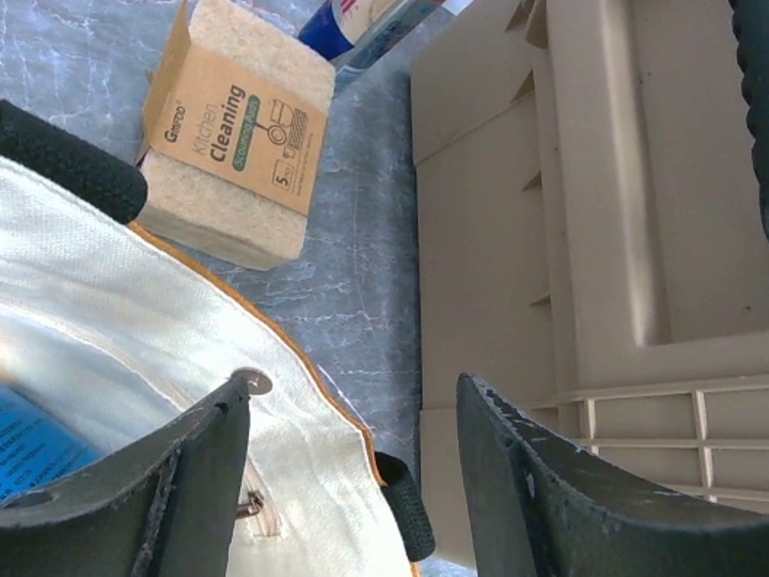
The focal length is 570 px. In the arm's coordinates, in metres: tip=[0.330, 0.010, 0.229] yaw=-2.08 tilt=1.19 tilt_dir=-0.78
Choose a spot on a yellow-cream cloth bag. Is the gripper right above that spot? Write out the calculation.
Yellow-cream cloth bag: at (12, 280)
Where the gripper would land: (262, 411)
Offset right in the picture ~ -0.079 m
Offset up in the picture ~ 0.027 m
Picture right, in the arm's axes = (cos(yaw), sin(yaw)) = (cos(-2.08), sin(-2.08)) = (-0.487, -0.873)
Picture up, in the arm's axes = (-sin(yaw), cos(yaw)) = (0.873, -0.487)
Move = offset right * picture right + offset up * picture up = -0.079 * (-0.487, -0.873) + 0.027 * (0.873, -0.487) = (0.062, 0.056) m
Target = tip + move = (0.330, 0.010) + (0.062, 0.056) = (0.392, 0.066) m
Length of the move = sqrt(0.062**2 + 0.056**2) = 0.084 m
Lined up (within 0.02 m)? 0.084 >= 0.02, so no
